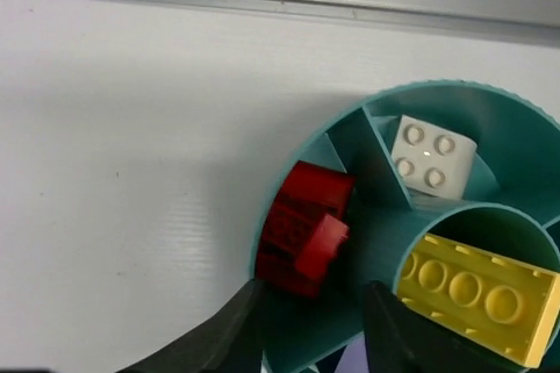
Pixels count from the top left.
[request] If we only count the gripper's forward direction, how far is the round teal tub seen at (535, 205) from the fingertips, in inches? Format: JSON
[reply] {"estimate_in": 2.2}
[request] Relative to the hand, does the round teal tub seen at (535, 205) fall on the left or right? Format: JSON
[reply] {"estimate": "right"}
